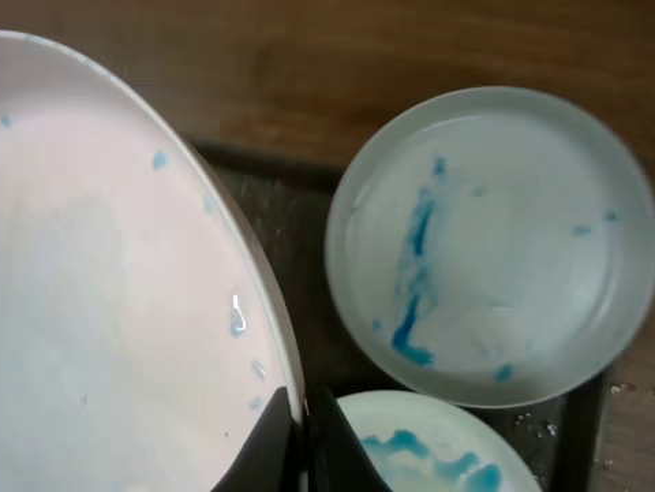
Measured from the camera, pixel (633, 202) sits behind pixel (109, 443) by 13cm.
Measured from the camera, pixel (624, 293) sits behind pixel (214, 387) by 15cm.
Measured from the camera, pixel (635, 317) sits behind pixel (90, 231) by 13cm.
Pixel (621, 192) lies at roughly 27cm from the camera.
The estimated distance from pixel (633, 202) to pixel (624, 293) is 5cm.
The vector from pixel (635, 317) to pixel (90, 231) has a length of 28cm.
